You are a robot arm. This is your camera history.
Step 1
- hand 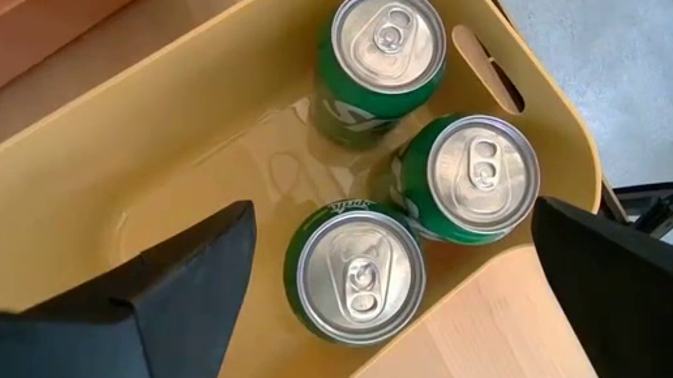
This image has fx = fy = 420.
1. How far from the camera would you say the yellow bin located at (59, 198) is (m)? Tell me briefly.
0.22 m from the camera.
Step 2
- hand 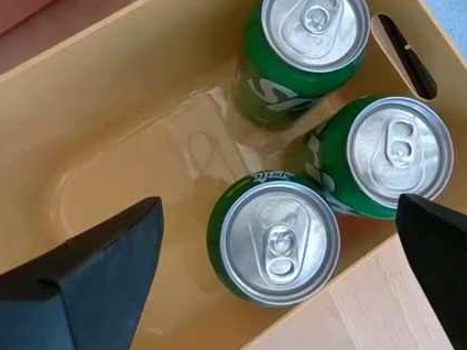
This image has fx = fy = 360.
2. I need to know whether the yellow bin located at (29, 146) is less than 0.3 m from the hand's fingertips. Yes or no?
yes
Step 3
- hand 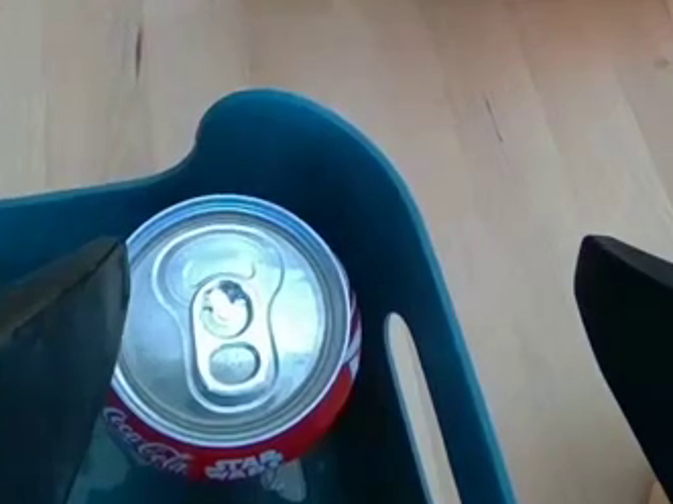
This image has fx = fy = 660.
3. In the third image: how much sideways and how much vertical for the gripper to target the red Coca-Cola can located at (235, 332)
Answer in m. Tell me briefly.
It needs 0.02 m left and 0.03 m down.
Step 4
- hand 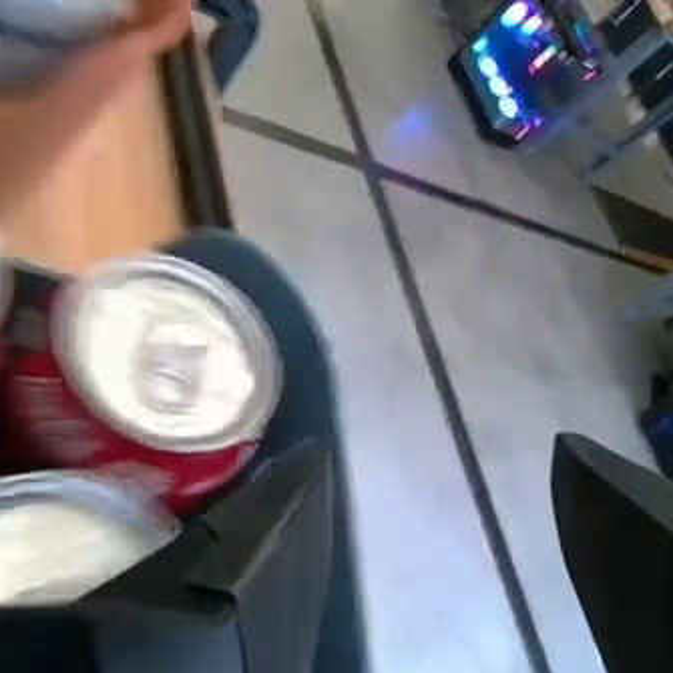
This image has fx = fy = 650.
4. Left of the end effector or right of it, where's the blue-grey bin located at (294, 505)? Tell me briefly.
That's left.
